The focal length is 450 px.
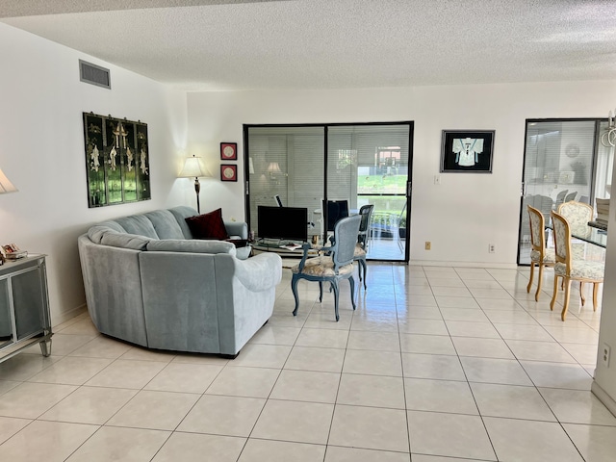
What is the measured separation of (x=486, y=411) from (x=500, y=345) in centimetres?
111

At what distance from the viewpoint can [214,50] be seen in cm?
426

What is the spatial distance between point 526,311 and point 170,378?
337cm

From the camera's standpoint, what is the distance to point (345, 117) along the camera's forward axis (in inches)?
252

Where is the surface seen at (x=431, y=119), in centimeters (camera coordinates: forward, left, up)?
(618, -170, 153)

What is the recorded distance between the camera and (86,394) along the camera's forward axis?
279 centimetres

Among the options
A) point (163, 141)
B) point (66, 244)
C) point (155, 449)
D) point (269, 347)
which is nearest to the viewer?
point (155, 449)

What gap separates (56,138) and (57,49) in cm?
79

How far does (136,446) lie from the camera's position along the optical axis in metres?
2.26

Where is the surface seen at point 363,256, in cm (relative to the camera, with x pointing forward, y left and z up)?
(502, -62, -28)

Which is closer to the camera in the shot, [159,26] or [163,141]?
[159,26]

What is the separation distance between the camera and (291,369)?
3117mm

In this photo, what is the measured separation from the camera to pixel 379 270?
20.0 ft

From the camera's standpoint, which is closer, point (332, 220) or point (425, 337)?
point (425, 337)

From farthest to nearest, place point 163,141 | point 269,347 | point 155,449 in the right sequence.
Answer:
point 163,141 → point 269,347 → point 155,449

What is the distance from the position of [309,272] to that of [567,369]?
215 centimetres

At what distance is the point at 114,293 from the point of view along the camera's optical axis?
3.48 m

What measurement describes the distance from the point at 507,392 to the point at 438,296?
211cm

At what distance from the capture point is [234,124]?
668 cm

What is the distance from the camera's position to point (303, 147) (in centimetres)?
670

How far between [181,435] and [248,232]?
14.3 feet

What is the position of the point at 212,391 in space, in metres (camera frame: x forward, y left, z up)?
(2.81, 0.60, -1.00)
